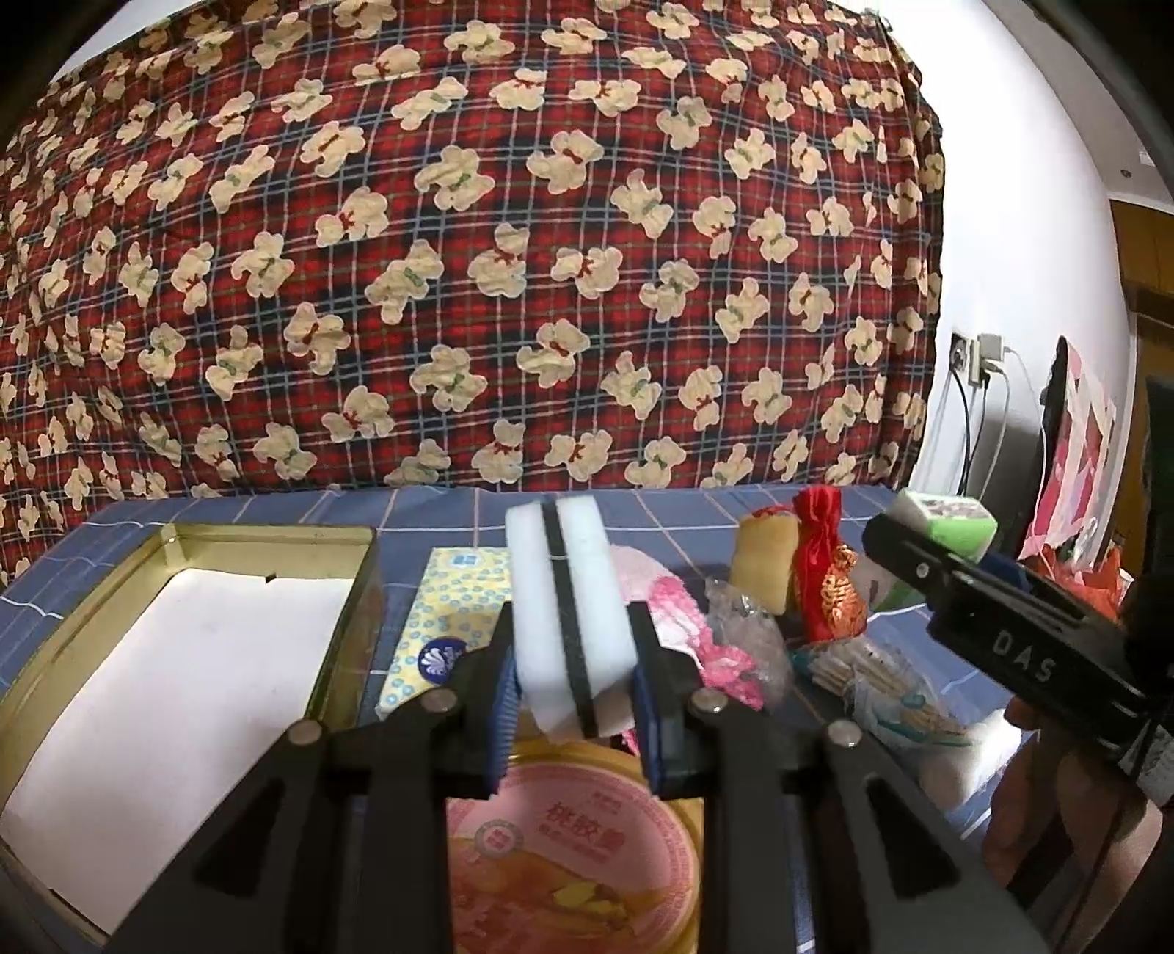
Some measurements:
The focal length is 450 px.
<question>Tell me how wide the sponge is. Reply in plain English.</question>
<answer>The true width of the sponge is 2.6 centimetres.</answer>
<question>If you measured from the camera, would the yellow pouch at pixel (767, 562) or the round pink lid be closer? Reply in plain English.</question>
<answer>Between the yellow pouch at pixel (767, 562) and the round pink lid, the lens is nearest to the round pink lid.</answer>
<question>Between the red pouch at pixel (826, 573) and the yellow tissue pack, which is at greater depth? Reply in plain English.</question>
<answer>Measured from the camera, the farther of the red pouch at pixel (826, 573) and the yellow tissue pack is the red pouch.</answer>
